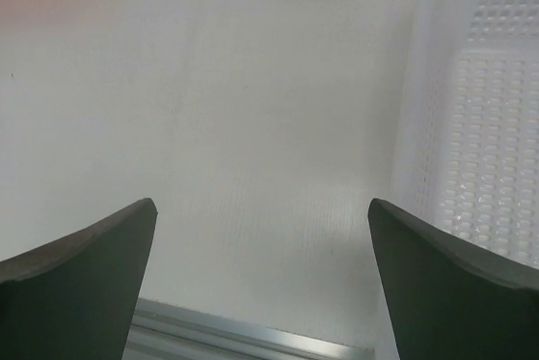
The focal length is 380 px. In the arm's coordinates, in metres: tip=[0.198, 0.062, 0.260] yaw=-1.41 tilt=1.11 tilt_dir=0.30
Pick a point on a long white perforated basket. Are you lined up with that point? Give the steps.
Long white perforated basket: at (483, 154)
Where the gripper would land, going straight down: (334, 227)
Error right in the picture ≈ 0.145 m
Error up in the picture ≈ 0.066 m
Picture right, in the arm's axes = (cos(yaw), sin(yaw)) = (cos(-1.41), sin(-1.41)) = (0.160, -0.987)
Picture up, in the arm's axes = (-sin(yaw), cos(yaw)) = (0.987, 0.160)
Move = error right × picture right + error up × picture up = 0.145 × (0.160, -0.987) + 0.066 × (0.987, 0.160) = (0.088, -0.133) m
Goal = tip + move = (0.198, 0.062) + (0.088, -0.133) = (0.286, -0.071) m
Length of the move = √(0.088² + (-0.133)²) = 0.159 m
Lined up (within 0.02 m)? 0.159 ≥ 0.02, so no
